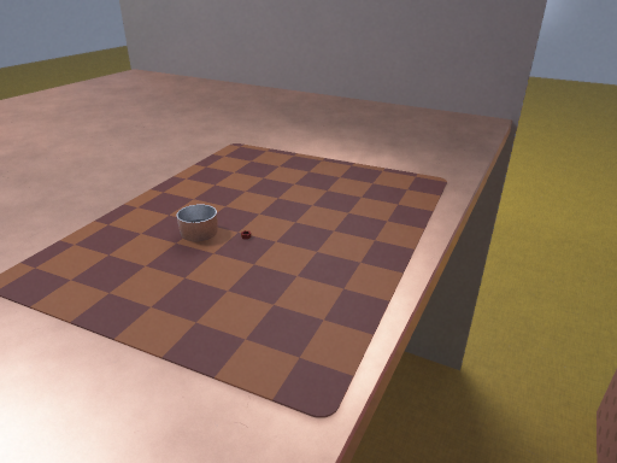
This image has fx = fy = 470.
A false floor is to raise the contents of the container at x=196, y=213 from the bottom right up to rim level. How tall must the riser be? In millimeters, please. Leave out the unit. 17
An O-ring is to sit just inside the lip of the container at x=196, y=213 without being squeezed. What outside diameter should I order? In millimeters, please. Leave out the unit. 39
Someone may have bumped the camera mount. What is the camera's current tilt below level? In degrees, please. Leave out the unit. 30
